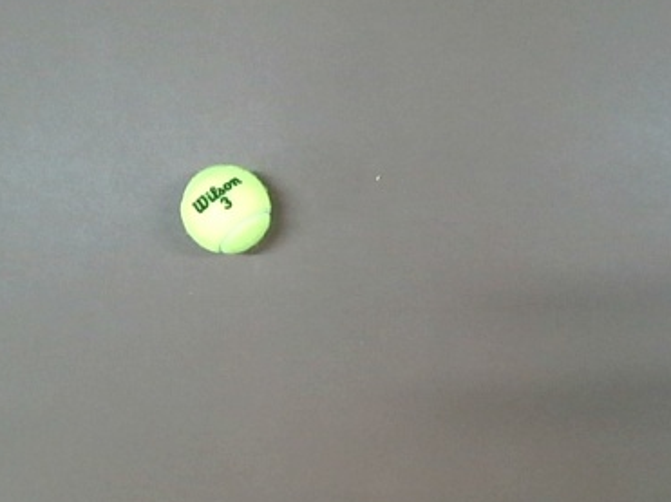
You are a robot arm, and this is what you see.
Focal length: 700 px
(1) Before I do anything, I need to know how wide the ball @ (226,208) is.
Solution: 6.9 centimeters, roughly.
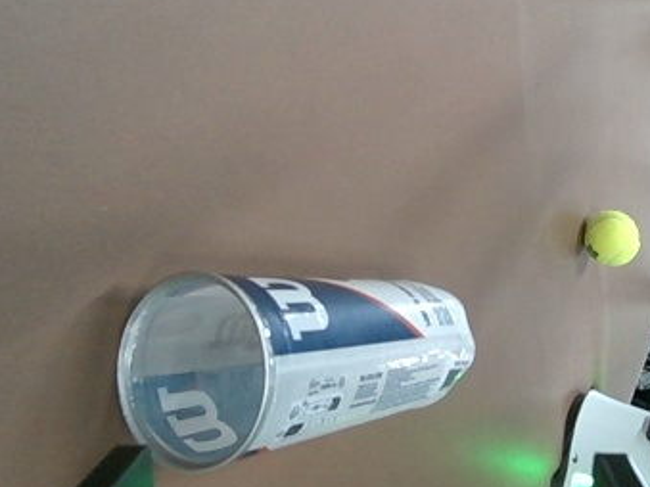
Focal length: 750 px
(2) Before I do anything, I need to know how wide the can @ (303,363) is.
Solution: 7.5 centimeters, roughly.
